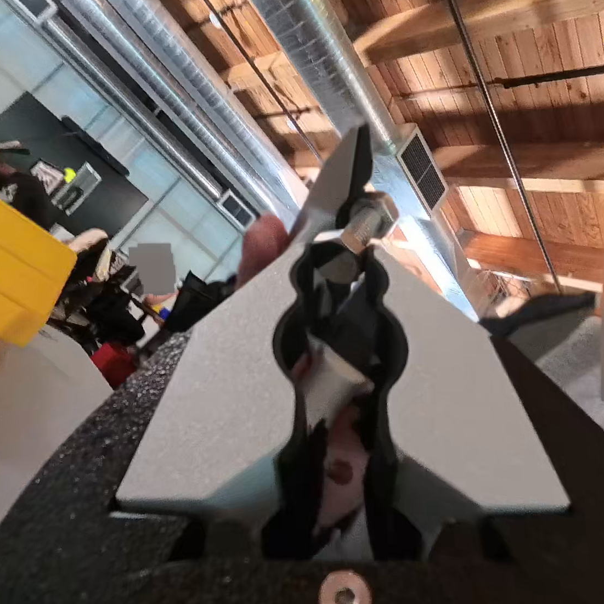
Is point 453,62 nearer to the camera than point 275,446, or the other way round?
point 275,446

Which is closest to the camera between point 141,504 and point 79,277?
point 141,504

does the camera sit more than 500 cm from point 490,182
no

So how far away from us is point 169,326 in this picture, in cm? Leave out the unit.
276

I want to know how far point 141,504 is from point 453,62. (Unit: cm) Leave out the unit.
385

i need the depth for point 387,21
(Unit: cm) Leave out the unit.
325

